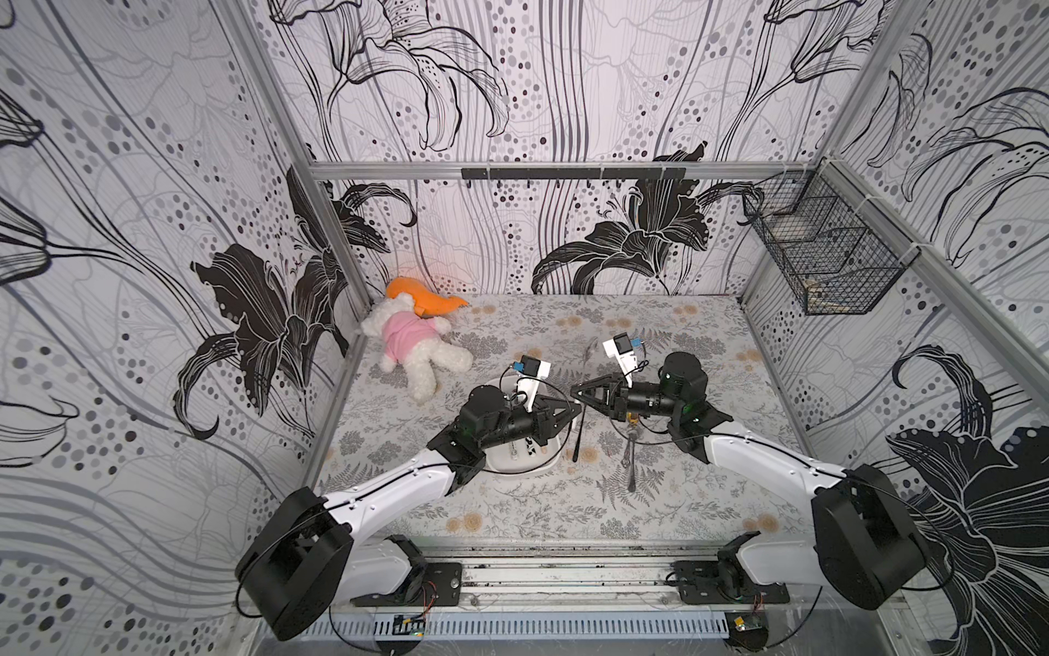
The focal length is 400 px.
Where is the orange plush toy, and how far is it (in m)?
(428, 304), 1.160 m
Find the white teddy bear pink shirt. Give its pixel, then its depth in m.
(413, 340), 1.030 m
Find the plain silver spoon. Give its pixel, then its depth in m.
(633, 433), 0.949 m
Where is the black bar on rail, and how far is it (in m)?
(476, 174), 0.937 m
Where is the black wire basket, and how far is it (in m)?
(827, 240), 0.908 m
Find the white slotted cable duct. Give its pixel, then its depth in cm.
(660, 625), 71.4 cm
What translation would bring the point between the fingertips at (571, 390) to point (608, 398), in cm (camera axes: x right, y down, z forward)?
6.3, 0.9, -3.9
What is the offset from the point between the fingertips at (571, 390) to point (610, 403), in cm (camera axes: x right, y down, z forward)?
6.5, 1.8, -3.8
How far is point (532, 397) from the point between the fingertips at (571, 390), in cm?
9.1
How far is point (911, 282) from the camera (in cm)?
72.9
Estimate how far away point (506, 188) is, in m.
0.999
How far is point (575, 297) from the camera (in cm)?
124.5
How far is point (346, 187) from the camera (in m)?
0.983
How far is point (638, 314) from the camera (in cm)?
119.8
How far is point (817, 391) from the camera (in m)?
0.969
